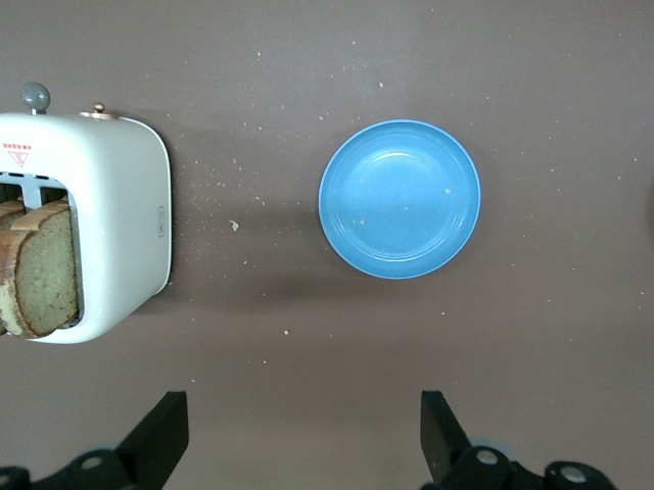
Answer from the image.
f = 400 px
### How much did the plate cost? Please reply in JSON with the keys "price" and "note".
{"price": null, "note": "The photo doesn't show what the plate cost, so I can't tell."}

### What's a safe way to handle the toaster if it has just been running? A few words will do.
Avoid touching the hot slots.

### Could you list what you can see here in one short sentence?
I can see a white toaster holding bread slices, a blue plate, scattered crumbs and two black gripper arms on a grayish-brown surface.

### Which of the two, the bread slices @ [41, 271] or pixel [69, 87], is further from the camera? Reply in plain English.
Given the bread slices @ [41, 271] and pixel [69, 87], the farther one from the lens is pixel [69, 87].

